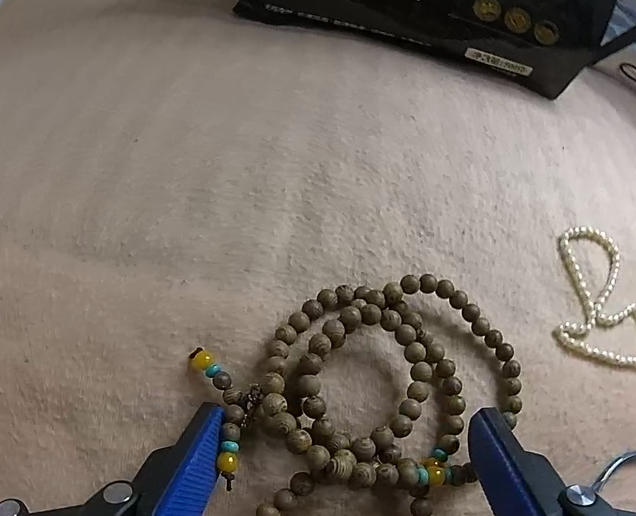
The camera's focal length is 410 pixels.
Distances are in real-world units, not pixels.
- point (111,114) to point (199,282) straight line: 4.2 inches
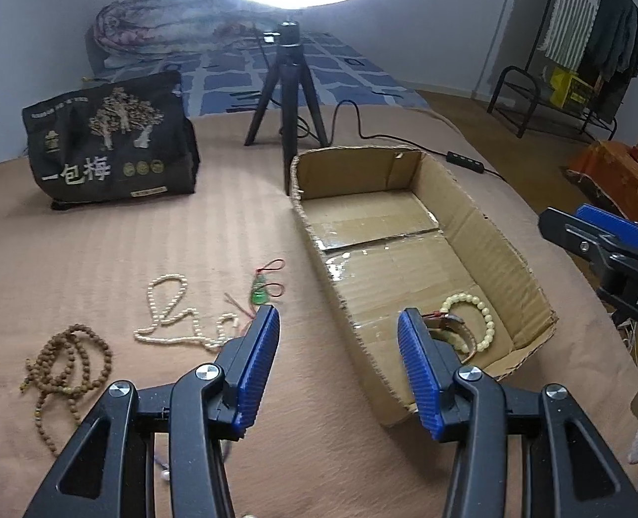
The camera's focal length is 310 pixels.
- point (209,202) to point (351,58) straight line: 33.9 inches
